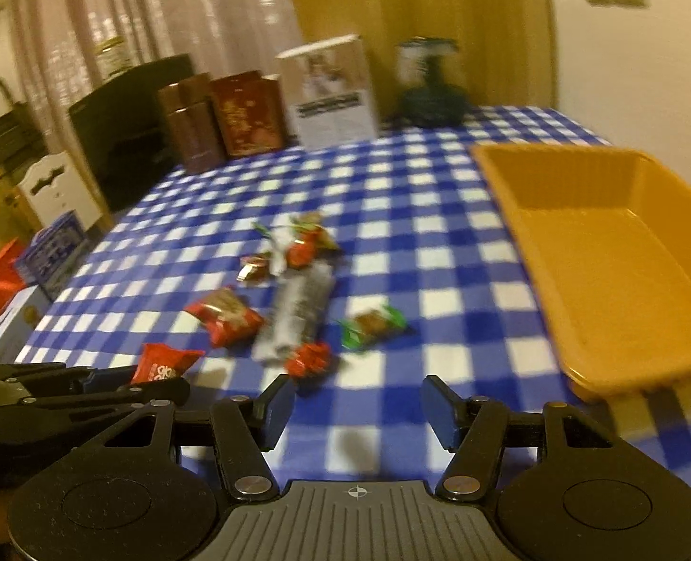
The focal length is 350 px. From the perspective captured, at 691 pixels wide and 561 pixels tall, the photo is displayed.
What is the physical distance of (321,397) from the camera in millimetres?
209

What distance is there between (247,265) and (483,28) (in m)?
0.63

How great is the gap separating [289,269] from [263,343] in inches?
2.91

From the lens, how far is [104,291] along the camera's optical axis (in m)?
0.37

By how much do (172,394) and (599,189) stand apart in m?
0.41

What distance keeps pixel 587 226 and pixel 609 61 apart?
36.0 centimetres

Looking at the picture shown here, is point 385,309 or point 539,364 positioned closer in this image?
point 539,364

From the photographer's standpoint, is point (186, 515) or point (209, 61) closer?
point (186, 515)

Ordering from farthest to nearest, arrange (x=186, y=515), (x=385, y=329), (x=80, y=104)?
(x=80, y=104) → (x=385, y=329) → (x=186, y=515)

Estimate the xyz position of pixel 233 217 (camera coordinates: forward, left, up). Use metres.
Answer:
(0.444, 0.146, 0.083)

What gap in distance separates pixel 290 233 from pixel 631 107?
20.49 inches

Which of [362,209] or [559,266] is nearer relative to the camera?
[559,266]

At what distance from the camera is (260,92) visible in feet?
1.82

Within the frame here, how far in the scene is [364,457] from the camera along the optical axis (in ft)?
0.56

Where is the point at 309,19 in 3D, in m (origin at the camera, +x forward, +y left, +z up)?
(0.546, 0.072, 0.500)

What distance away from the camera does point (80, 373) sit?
0.558 feet

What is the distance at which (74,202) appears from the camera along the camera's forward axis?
1.18 m

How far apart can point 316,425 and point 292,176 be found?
403mm

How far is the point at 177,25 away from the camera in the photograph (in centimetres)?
116.9

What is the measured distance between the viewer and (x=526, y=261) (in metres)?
0.17

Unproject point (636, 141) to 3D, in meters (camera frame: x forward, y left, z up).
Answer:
(0.366, -0.425, 0.214)

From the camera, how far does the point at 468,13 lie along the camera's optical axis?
1.675ft

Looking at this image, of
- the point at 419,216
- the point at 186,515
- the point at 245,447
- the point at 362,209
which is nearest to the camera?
the point at 186,515
